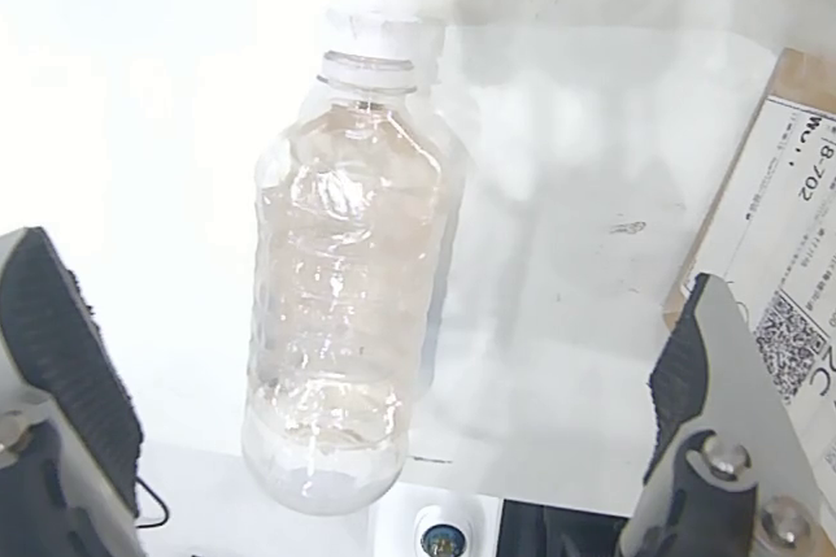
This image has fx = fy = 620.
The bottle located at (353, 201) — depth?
Approximately 7.7 inches.
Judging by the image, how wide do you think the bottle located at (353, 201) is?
The bottle located at (353, 201): about 2.4 inches.
